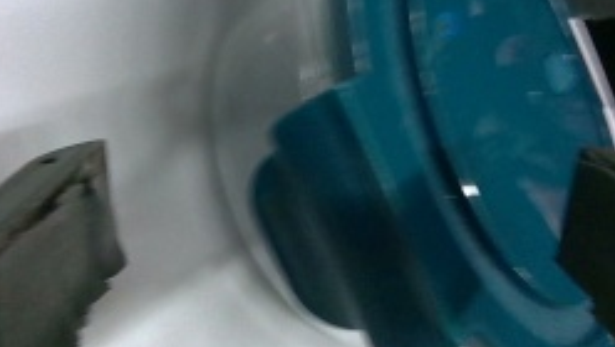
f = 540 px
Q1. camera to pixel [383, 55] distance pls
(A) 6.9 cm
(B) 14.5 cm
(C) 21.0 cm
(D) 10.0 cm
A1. (D)

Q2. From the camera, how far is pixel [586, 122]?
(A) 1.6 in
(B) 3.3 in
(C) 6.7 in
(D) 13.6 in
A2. (C)

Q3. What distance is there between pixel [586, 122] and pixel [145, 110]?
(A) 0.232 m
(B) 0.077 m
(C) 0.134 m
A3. (C)

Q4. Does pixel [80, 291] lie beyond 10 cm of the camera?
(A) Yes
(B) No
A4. (B)

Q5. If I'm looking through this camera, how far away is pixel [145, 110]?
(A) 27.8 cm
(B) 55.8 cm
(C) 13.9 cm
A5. (C)

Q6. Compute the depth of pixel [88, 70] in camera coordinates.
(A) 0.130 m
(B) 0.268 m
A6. (A)

